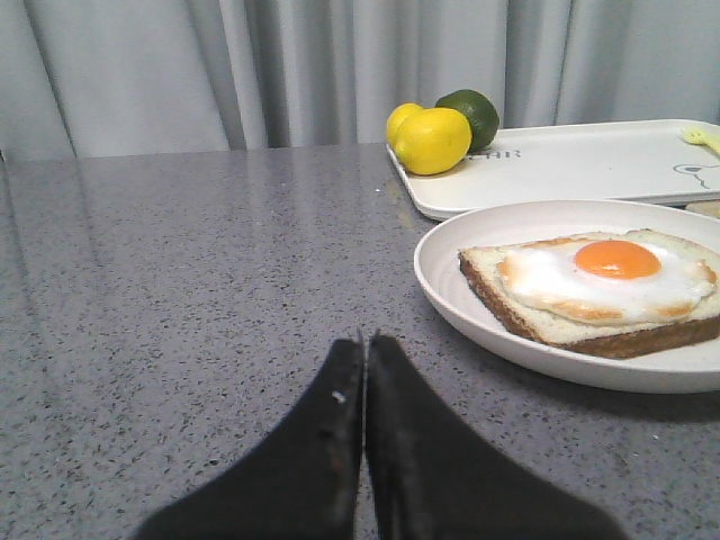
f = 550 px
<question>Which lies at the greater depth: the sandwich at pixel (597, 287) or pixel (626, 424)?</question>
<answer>the sandwich at pixel (597, 287)</answer>
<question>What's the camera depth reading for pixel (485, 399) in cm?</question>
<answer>23.5 centimetres</answer>
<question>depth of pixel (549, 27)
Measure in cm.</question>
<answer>66.4 centimetres</answer>
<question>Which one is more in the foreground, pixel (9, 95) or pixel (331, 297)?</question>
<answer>pixel (331, 297)</answer>
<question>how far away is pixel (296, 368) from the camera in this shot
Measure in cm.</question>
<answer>26.3 centimetres</answer>
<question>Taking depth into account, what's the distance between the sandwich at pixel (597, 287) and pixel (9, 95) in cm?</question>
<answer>67.4 centimetres</answer>
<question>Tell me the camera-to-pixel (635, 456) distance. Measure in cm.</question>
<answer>20.4 centimetres</answer>
